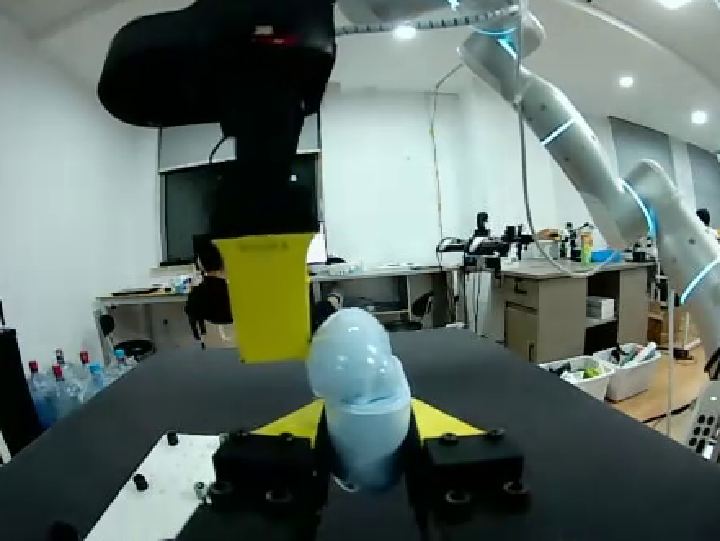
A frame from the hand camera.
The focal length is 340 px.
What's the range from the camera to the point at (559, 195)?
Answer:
9.7ft
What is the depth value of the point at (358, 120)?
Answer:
9.6ft
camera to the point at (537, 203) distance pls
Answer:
9.6ft
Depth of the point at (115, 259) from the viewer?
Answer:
7.9ft
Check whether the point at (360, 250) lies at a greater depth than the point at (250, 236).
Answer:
yes
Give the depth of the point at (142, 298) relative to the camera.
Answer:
6.8ft
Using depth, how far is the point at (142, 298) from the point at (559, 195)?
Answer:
12.3ft
